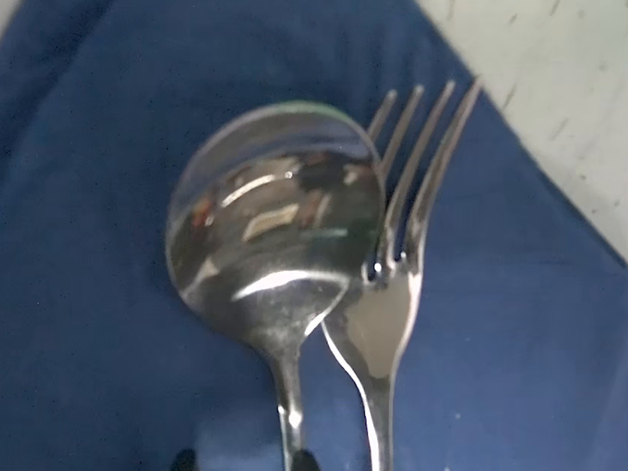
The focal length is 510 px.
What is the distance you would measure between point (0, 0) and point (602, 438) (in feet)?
0.581

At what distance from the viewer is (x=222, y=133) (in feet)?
0.230

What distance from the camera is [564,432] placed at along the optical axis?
14.9 centimetres

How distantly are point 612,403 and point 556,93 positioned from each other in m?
0.090

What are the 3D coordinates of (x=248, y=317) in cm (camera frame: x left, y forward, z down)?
(1.2, 8.6, 1.3)

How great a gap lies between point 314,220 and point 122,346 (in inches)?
1.49

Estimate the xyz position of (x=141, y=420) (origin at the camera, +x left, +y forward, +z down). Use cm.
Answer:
(3.2, 9.1, 3.1)

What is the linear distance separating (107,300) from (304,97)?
0.044 meters

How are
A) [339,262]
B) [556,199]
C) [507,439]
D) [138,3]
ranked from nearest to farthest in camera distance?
1. [138,3]
2. [339,262]
3. [556,199]
4. [507,439]

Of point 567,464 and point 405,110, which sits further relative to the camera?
point 567,464

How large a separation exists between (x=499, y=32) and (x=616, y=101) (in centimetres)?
3.7

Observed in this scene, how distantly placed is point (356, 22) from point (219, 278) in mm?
43

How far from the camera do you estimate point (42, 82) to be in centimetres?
6.3

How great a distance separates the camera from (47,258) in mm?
72

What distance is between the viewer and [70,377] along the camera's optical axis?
3.21 inches

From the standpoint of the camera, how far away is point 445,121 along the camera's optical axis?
94 millimetres

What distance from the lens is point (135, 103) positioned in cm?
6.8

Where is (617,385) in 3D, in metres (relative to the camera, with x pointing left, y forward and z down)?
(-0.080, 0.152, 0.037)

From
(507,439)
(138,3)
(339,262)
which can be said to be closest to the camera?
(138,3)

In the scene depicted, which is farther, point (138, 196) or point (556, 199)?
point (556, 199)

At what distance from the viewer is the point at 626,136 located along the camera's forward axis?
0.122 m

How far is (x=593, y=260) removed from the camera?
0.403ft
